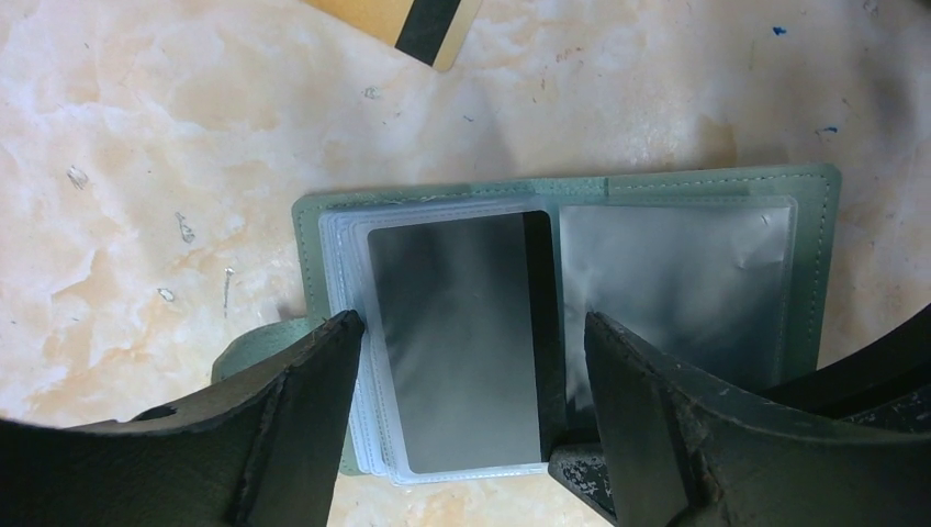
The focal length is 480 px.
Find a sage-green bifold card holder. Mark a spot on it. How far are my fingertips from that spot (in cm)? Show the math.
Where the fingertips would meet: at (473, 325), depth: about 14.9 cm
Sage-green bifold card holder: at (473, 268), depth: about 14.7 cm
Ahead = object depth - fingertip depth = 14.7 - 14.9 = -0.2 cm
Right of the fingertips: about 0.0 cm
Down from the fingertips: about -1.8 cm
Distance = sqrt(ahead^2 + right^2 + down^2) = sqrt((-0.2)^2 + 0.0^2 + (-1.8)^2) = 1.8 cm
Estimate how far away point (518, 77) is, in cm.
14.5
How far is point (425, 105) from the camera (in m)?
0.148
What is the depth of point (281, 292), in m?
0.164
